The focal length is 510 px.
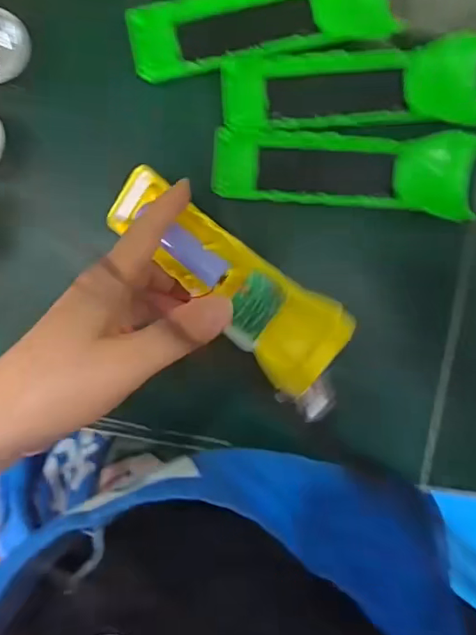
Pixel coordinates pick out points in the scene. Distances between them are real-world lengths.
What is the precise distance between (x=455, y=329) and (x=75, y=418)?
256 millimetres

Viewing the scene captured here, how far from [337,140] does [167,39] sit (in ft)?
0.411

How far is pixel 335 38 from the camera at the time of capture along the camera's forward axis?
299mm

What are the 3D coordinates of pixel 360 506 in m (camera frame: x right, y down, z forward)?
(0.058, 0.090, 0.253)

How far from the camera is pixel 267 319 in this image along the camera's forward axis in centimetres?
28.6

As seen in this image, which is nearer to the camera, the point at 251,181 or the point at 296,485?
the point at 296,485

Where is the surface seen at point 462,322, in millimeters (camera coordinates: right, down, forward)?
(152, 3, 350)

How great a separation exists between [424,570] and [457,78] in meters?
0.274

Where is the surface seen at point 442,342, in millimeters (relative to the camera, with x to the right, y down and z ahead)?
(141, 17, 357)

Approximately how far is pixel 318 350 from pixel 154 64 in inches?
7.96

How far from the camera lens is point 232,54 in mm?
306

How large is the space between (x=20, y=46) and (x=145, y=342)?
0.681 feet

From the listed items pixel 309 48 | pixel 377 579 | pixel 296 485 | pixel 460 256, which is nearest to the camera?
pixel 377 579

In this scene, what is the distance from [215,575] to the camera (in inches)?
8.35

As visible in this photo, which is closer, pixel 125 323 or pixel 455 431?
pixel 125 323

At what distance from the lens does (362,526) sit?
242 mm

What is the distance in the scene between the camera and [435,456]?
0.360m

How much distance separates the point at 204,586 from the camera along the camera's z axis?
21.0cm

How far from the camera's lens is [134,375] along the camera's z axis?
0.229m

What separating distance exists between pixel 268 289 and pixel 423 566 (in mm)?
148

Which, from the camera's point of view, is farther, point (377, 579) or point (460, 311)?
point (460, 311)

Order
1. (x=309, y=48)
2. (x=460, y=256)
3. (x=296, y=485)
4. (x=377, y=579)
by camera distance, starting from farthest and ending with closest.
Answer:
(x=460, y=256) > (x=309, y=48) > (x=296, y=485) > (x=377, y=579)

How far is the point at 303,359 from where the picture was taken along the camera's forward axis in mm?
296
